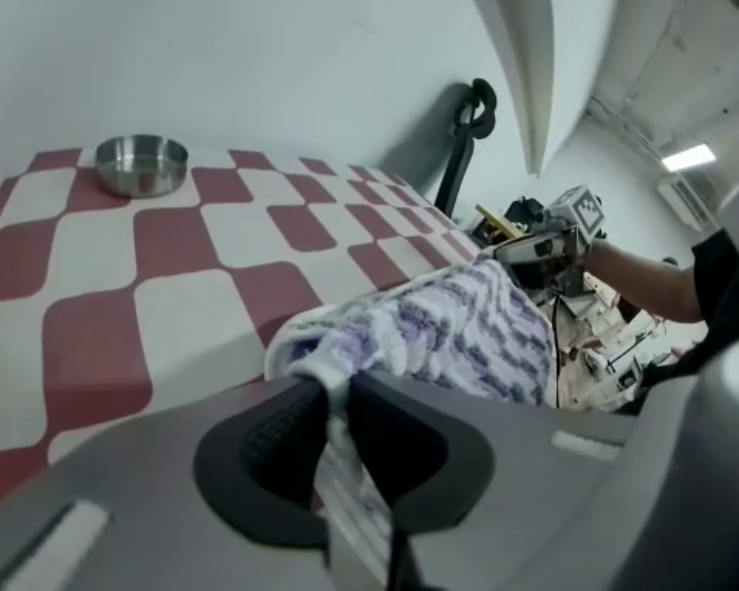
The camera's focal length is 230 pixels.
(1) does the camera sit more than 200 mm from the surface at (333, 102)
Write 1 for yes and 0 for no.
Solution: 1
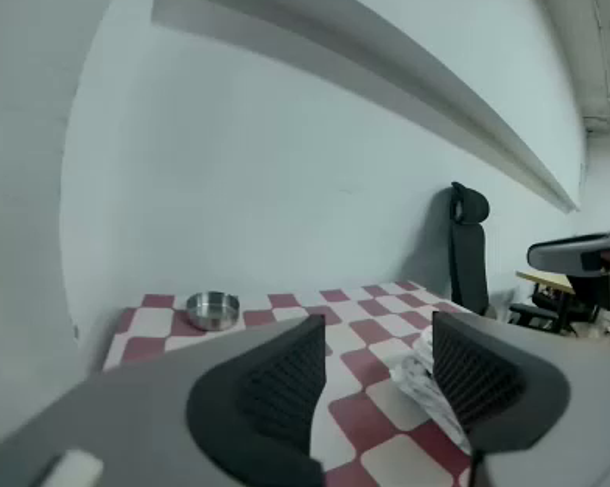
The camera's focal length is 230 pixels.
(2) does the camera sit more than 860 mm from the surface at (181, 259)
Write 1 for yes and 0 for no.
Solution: 0
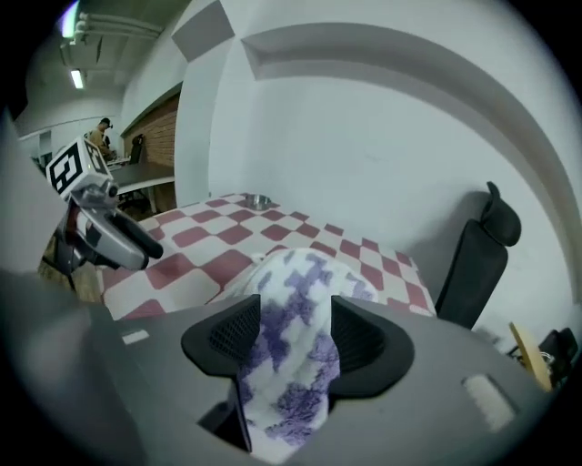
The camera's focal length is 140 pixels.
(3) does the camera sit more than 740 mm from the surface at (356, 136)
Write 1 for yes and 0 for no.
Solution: 0
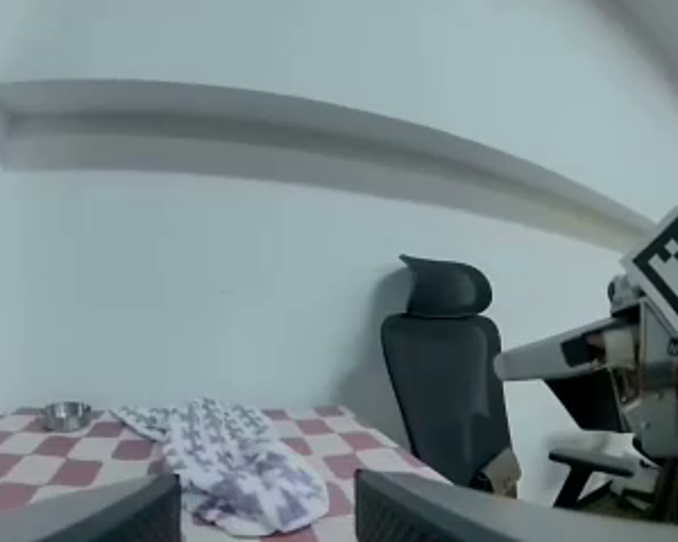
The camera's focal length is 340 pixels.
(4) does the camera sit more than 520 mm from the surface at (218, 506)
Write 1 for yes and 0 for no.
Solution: 0
